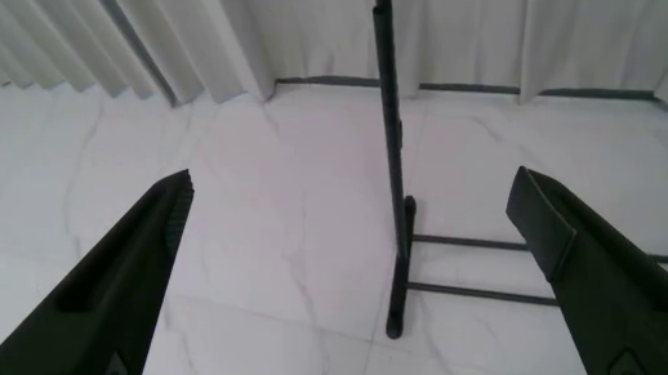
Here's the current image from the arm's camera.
Input: Report the depth value at the point at (418, 175).
Output: 131 centimeters
Input: Checking: how far is the point at (484, 342) from my camera right now?
Output: 98 centimeters
Input: distance from camera to the point at (213, 362)?
Output: 105 centimeters
